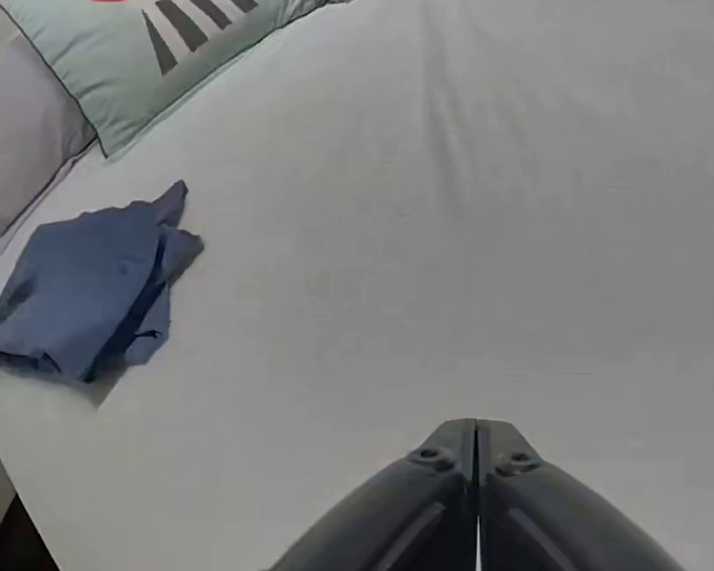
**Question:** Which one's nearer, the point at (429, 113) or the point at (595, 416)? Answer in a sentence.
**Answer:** Comparing the point at (429, 113) and the point at (595, 416), the smaller distance from the camera belongs to the point at (595, 416).

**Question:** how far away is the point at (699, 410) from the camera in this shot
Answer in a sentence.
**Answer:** The estimated depth of the point at (699, 410) from the camera is 6.4 inches.

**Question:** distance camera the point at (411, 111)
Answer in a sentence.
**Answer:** Measured from the camera, the point at (411, 111) is 15.3 inches away.

